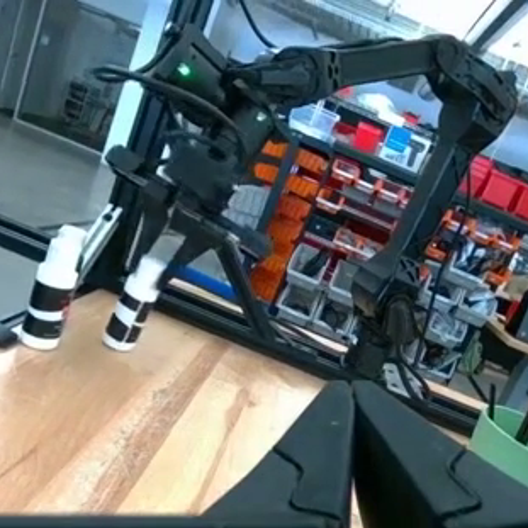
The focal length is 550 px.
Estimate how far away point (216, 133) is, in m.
0.525
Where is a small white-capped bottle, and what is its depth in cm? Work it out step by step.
Position in the image: (56, 274)
Opposite edges: (36, 349), (71, 226)
Apparent span = √((71 − 36)² + (349 − 226)²) = 128 px
Actual span ≈ 11.5 cm
Distance = focal length × actual span ÷ apparent span = 550 × 11.5 ÷ 128 = 49.4 cm
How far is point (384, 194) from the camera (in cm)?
224.1
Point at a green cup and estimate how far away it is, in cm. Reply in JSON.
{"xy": [527, 464], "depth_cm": 37.2}
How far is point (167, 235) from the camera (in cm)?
52.9
